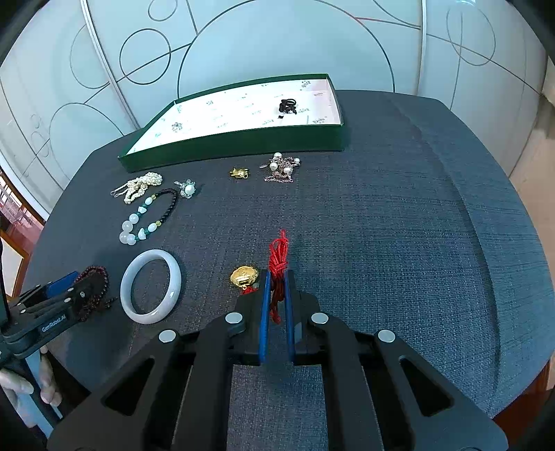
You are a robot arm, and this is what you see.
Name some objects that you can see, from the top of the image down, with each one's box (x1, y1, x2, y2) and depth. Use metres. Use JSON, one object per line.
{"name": "green box tray", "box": [118, 74, 345, 172], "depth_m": 0.214}
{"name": "black cord", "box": [279, 99, 297, 114], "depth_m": 0.292}
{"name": "silver pearl necklace", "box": [260, 152, 301, 183], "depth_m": 0.212}
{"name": "gold pendant", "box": [229, 168, 248, 179], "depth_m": 0.220}
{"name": "white pearl earring", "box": [174, 179, 196, 199], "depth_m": 0.209}
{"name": "black and white bead bracelet", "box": [119, 188, 178, 245], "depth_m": 0.191}
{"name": "white jade bangle", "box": [120, 249, 181, 324], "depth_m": 0.137}
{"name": "gold pendant", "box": [230, 266, 259, 290], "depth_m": 0.150}

